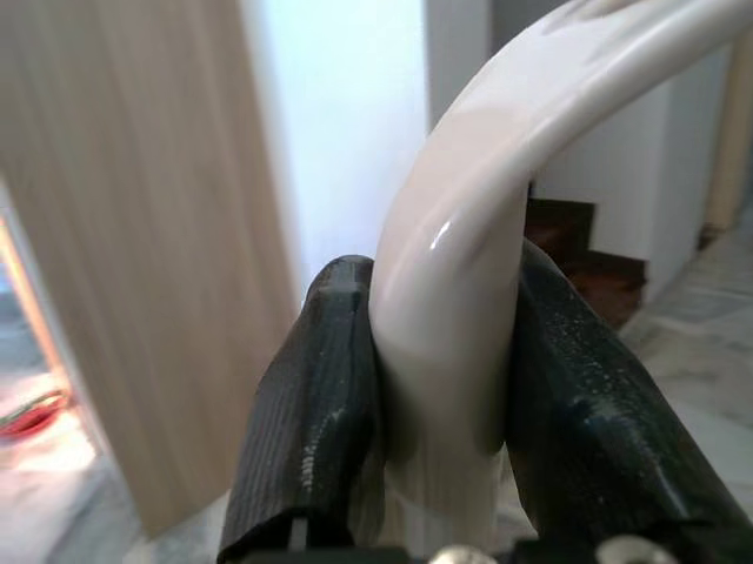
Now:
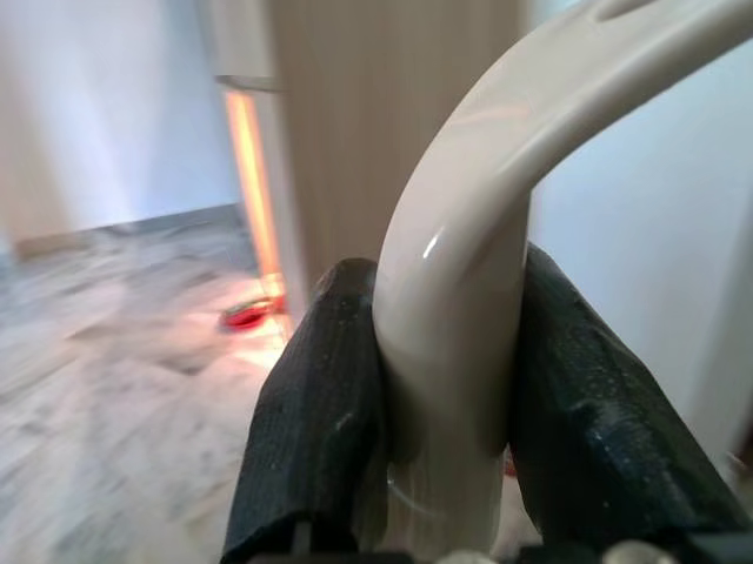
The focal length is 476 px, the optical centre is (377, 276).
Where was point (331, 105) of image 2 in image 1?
[68, 185]
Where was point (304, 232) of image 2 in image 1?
[62, 314]
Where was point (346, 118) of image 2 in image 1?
[88, 195]
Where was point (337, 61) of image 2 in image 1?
[66, 143]
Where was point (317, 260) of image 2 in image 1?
[84, 339]
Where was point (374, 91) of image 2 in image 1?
[114, 167]
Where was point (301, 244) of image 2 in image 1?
[62, 327]
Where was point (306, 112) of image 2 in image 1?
[40, 194]
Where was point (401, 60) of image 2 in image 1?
[138, 136]
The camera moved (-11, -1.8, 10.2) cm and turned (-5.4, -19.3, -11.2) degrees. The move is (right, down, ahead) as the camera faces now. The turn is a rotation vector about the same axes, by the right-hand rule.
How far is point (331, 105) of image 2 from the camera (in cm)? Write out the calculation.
Same point in image 1: (68, 185)
Lens distortion: small
Without the rotation = (68, 185) rotated by (5.4, 19.3, 11.2) degrees = (279, 115)
Shift in x = 279 - 331 = -52 px
Pixels from centre = 279 - 377 = -98 px
Depth = (focal length * move right - pixels from centre * move ahead) / shift = (476 * (-11) - (-98) * 10.2) / (-52) = (-5236 - (-999.6)) / (-52) = -4236.4 / (-52) = 81.5 cm
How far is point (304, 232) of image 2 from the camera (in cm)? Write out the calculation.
Same point in image 1: (62, 314)
Lens distortion: small
Without the rotation = (62, 314) rotated by (5.4, 19.3, 11.2) degrees = (258, 228)
Shift in x = 258 - 304 = -46 px
Pixels from centre = 258 - 377 = -119 px
Depth = (focal length * move right - pixels from centre * move ahead) / shift = (476 * (-11) - (-119) * 10.2) / (-46) = (-5236 - (-1213.8)) / (-46) = -4022.2 / (-46) = 87.4 cm
